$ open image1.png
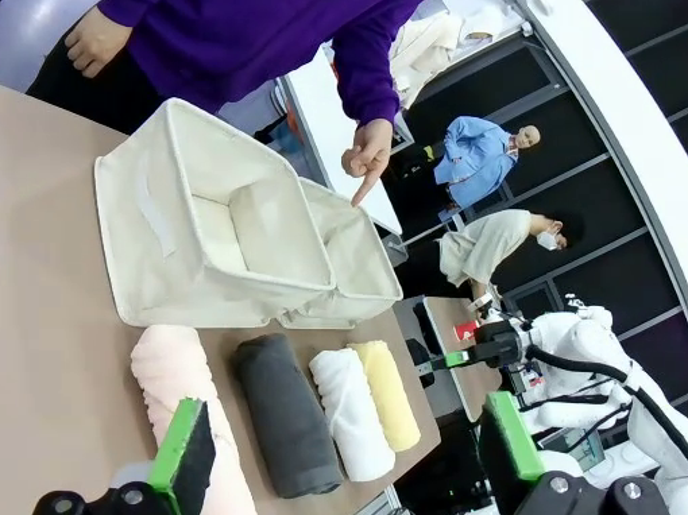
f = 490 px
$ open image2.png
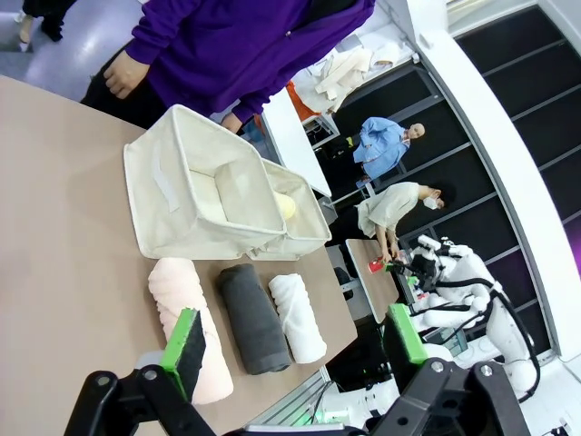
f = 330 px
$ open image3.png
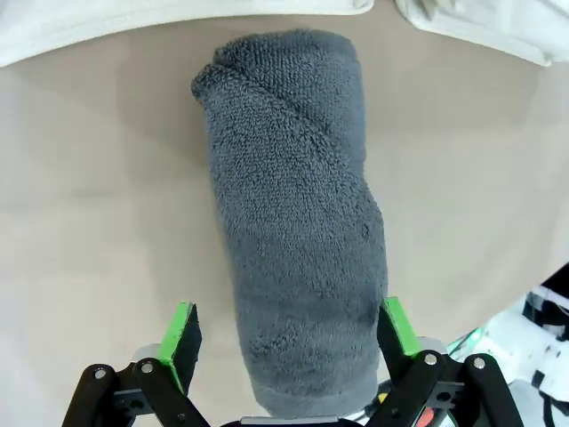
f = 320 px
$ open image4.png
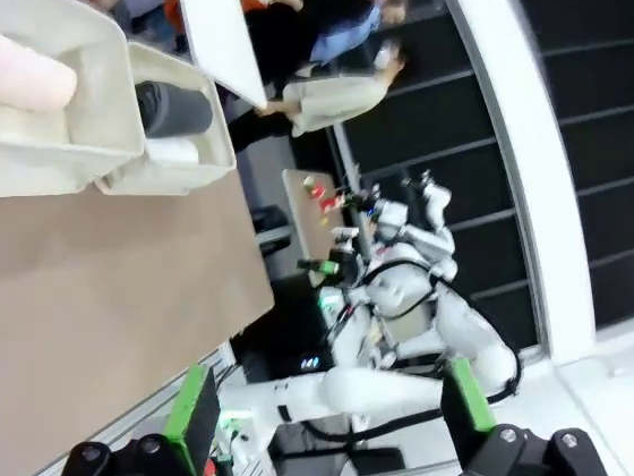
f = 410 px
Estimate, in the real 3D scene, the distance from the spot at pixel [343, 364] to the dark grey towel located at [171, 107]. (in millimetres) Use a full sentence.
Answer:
Between the spot at pixel [343, 364] and the dark grey towel located at [171, 107], the distance is 1741 millimeters.
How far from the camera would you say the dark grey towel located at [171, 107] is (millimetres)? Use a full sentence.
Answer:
The range from the camera to the dark grey towel located at [171, 107] is 562 millimeters.
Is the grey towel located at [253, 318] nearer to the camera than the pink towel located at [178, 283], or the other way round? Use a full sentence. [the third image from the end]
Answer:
In the comparison between the pink towel located at [178, 283] and the grey towel located at [253, 318], the closer to the camera is the pink towel.
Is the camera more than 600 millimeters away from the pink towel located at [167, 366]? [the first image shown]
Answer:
No.
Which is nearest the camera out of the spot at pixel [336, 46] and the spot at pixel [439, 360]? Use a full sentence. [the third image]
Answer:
Of the spot at pixel [336, 46] and the spot at pixel [439, 360], the camera is closer to the spot at pixel [439, 360].
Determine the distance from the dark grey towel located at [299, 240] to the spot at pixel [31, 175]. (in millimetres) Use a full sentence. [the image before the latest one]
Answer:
Taking depth into account, the dark grey towel located at [299, 240] and the spot at pixel [31, 175] are 163 millimeters apart.
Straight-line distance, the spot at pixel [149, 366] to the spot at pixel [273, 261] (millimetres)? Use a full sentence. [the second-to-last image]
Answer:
The spot at pixel [149, 366] and the spot at pixel [273, 261] are 69 millimeters apart.
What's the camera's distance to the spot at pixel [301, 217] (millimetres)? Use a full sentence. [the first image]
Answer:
The distance between the camera and the spot at pixel [301, 217] comes out to 717 millimeters.
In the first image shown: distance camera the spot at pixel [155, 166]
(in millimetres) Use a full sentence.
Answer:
From the look of it, the spot at pixel [155, 166] is 488 millimeters from the camera.
